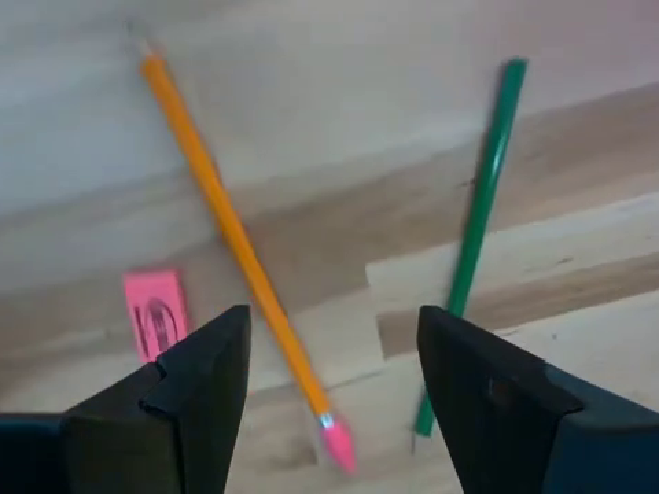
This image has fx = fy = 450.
**Along the viewing direction, how far away is the orange pencil @ (x=238, y=254)? Tell me briefly.**
Its depth is about 0.179 meters.

**Work out whether point (x=448, y=369) or point (x=180, y=280) is the more distant one. Tell me briefly.**
Point (x=180, y=280) sits farther back.

**Is point (x=192, y=284) nearer than 0.34 meters to the camera or not?**
Yes.

**Point (x=433, y=229) — depth? Tell me briefly.**
About 0.187 meters.

